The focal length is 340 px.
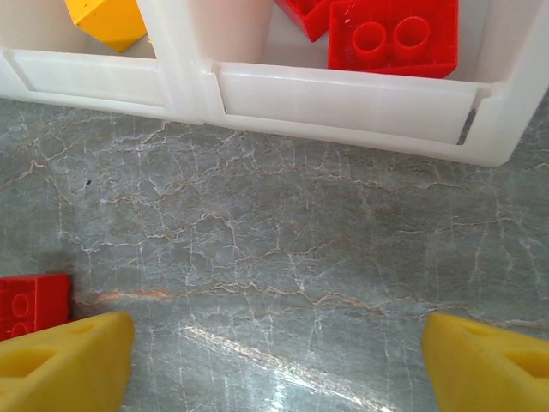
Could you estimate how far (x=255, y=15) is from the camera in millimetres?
152

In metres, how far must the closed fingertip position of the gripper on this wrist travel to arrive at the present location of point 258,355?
0.083

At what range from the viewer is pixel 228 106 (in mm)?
130

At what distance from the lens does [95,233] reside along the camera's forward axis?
0.663 feet

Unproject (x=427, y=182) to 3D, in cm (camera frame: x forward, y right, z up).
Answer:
(14.6, 6.5, 0.9)

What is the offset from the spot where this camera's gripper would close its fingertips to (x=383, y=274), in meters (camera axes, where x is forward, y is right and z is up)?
(0.056, 0.046, 0.004)

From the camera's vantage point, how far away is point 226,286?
173 mm

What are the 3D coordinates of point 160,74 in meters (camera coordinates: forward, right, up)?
(0.131, -0.046, 0.050)

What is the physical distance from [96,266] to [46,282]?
0.026 m

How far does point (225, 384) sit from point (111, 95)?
151mm

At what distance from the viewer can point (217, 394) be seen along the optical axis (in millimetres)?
170

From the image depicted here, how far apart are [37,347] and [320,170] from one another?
0.408 ft

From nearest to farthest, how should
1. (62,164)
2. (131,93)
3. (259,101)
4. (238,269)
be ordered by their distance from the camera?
(259,101)
(131,93)
(238,269)
(62,164)

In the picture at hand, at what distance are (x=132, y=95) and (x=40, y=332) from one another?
106 mm

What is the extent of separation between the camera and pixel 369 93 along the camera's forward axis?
0.350 feet

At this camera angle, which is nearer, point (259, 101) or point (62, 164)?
point (259, 101)

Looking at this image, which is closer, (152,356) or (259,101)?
(259,101)

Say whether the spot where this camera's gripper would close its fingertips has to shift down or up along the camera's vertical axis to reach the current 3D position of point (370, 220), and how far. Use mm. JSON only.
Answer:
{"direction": "up", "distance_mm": 27}

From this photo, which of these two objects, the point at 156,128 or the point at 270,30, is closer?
the point at 270,30

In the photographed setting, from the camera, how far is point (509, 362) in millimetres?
65

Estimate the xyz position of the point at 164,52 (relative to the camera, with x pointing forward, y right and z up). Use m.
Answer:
(0.121, -0.041, 0.055)

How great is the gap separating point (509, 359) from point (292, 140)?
124 millimetres

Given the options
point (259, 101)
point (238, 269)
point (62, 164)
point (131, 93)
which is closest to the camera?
point (259, 101)

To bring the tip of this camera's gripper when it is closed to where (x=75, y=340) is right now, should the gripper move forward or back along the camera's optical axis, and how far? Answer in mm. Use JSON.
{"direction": "back", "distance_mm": 21}

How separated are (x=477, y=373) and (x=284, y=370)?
0.355 ft

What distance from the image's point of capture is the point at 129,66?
0.139 m

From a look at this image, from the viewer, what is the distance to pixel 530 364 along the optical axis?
2.79 inches
